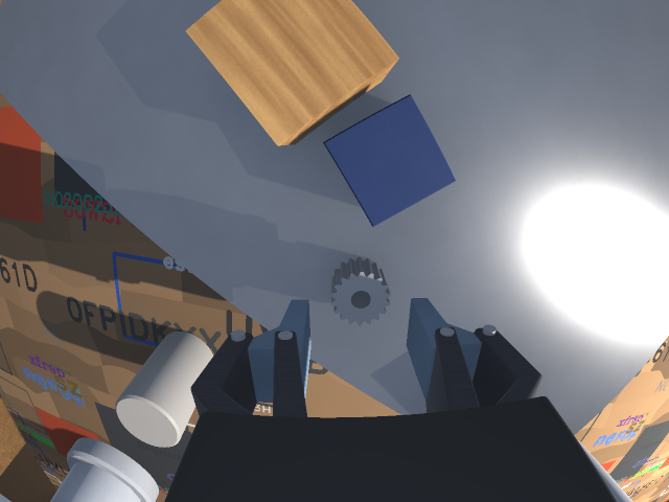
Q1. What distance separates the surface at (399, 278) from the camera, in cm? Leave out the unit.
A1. 15.5

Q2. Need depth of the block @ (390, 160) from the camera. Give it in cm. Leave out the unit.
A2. 10.7

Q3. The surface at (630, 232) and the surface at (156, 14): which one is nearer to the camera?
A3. surface at (156, 14)

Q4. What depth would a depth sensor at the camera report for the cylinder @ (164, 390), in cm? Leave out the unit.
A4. 12.4

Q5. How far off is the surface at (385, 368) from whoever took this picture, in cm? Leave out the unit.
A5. 17.1

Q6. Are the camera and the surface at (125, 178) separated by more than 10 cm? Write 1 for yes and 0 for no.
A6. 1

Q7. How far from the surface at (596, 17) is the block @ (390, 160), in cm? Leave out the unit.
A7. 15.0

